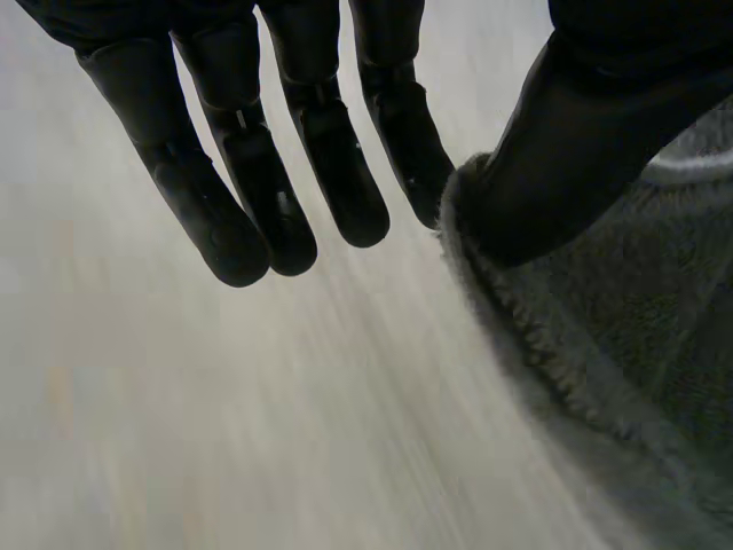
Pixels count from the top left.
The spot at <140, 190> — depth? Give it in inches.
24.1 in.
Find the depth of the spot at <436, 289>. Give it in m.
0.631 m.
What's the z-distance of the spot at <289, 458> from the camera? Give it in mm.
514 mm.
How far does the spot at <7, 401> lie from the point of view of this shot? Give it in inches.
19.2 in.
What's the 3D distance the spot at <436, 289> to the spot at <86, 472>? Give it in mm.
468 mm.
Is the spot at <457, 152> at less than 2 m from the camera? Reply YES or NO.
YES.
